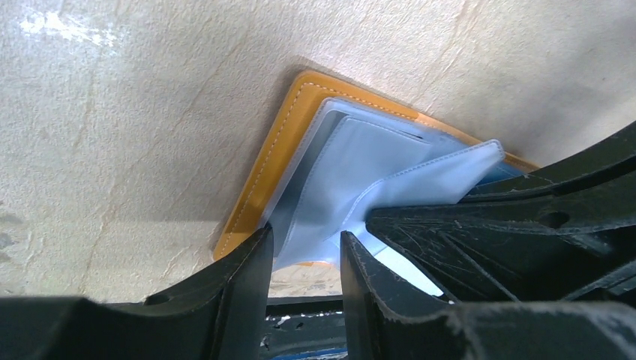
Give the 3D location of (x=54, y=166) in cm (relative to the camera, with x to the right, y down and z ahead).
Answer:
(-9.2, -0.6, 10.8)

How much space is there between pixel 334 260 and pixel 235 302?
4.37 inches

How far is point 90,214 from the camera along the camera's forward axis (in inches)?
4.93

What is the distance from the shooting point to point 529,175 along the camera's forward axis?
143mm

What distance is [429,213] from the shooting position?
0.148 m

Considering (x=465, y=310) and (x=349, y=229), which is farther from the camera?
(x=349, y=229)

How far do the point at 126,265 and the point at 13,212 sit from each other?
4.8cm

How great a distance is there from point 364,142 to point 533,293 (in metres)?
0.095

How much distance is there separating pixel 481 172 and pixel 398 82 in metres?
0.055

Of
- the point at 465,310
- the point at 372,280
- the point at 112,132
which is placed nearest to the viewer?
the point at 465,310

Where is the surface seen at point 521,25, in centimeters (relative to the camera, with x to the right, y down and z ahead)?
(7.8, -6.2, 12.6)

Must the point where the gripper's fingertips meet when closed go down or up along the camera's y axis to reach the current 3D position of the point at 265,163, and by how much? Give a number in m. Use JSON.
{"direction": "up", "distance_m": 0.032}

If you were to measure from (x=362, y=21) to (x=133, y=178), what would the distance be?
3.94 inches

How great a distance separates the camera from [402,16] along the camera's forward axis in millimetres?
110

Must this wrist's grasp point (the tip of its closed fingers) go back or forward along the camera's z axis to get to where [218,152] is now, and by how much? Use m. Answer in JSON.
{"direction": "back", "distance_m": 0.024}

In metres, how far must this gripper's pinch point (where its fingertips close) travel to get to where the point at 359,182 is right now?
0.035

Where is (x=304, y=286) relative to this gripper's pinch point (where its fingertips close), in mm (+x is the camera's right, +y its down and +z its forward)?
(-4, 42, 58)

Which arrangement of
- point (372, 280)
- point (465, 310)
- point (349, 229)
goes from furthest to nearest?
1. point (349, 229)
2. point (372, 280)
3. point (465, 310)

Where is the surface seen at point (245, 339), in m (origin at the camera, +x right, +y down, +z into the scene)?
(-0.023, 0.046, 0.093)

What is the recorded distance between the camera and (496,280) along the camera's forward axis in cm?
14.0

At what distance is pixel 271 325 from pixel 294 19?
0.192 m

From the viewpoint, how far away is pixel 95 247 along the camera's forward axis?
13.7cm

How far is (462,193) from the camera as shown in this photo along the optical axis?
0.487 ft

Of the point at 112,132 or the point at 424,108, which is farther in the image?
the point at 424,108

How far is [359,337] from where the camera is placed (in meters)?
0.080

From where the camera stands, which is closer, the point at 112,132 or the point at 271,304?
the point at 112,132

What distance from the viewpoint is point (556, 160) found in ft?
0.641
